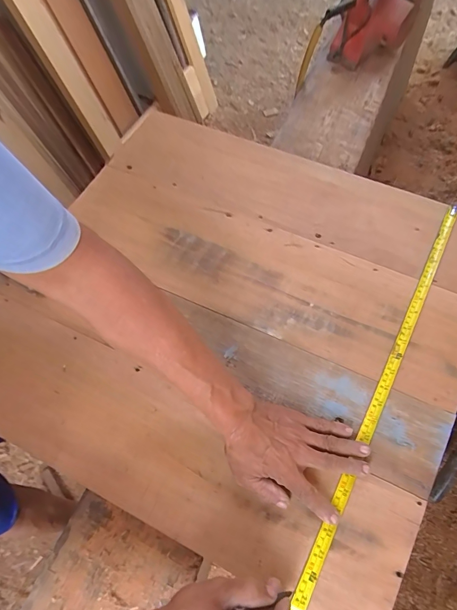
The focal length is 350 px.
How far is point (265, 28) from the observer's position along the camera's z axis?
223.1 cm

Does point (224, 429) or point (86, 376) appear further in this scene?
point (86, 376)

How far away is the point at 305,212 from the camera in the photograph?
0.624m

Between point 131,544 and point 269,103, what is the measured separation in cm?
199.7

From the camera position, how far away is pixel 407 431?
15.77 inches

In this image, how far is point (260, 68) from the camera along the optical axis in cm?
205.9

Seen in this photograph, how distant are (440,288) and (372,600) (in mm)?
442

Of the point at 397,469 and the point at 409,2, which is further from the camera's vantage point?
the point at 409,2

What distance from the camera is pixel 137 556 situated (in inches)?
15.57

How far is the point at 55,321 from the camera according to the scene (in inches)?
22.62

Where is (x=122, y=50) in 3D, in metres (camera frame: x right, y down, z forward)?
(-0.345, -0.854, 1.560)

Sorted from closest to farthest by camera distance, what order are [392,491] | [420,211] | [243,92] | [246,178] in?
[392,491], [420,211], [246,178], [243,92]

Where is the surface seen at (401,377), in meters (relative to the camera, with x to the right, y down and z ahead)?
(0.243, 0.105, 0.444)

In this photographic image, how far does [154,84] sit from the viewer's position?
1.615 metres

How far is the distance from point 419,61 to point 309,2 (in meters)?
0.721

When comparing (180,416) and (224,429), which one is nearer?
(224,429)

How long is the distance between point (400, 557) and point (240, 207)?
0.575 m

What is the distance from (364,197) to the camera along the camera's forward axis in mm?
630

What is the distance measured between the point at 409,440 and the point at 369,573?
16.7 cm

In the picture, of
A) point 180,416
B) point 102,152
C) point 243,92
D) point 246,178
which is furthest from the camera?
point 243,92

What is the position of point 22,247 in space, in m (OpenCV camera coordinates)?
(-0.151, -0.034, 0.307)

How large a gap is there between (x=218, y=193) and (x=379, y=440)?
1.621ft

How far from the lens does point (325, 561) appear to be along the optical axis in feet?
1.091
